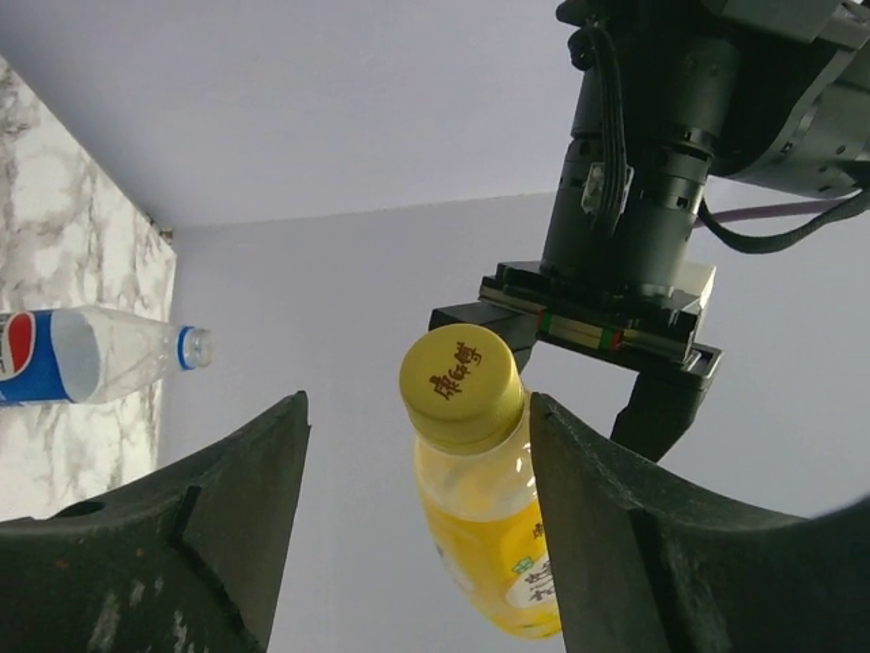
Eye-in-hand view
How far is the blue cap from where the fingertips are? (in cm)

Approximately 26.7 cm

